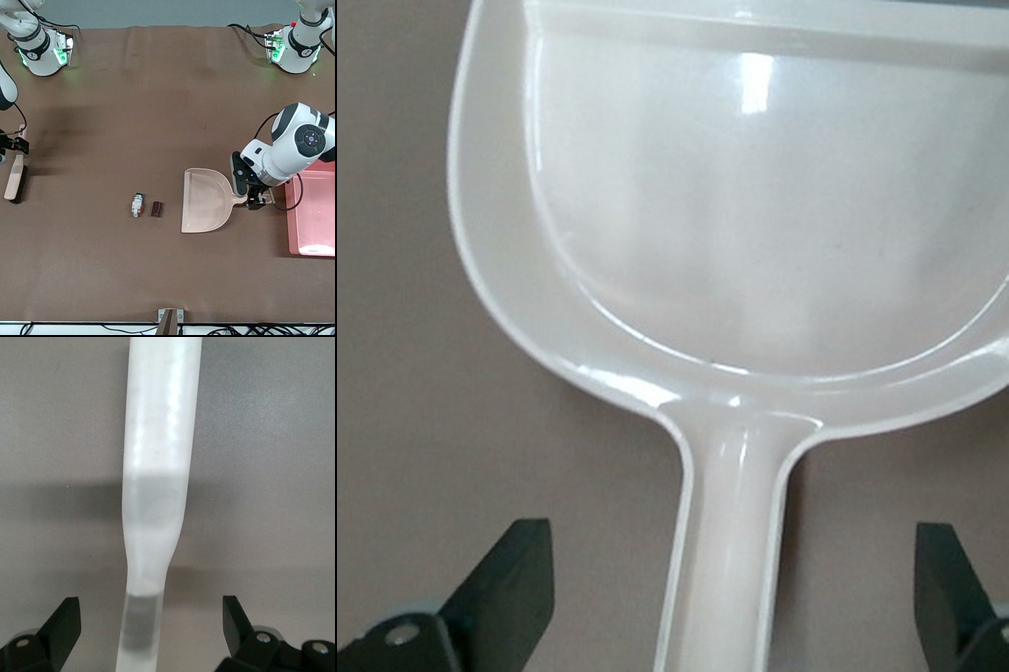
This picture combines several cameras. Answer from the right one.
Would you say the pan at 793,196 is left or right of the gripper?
Right
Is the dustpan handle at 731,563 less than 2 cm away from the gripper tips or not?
No
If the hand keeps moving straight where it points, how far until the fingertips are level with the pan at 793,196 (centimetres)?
12.0 cm
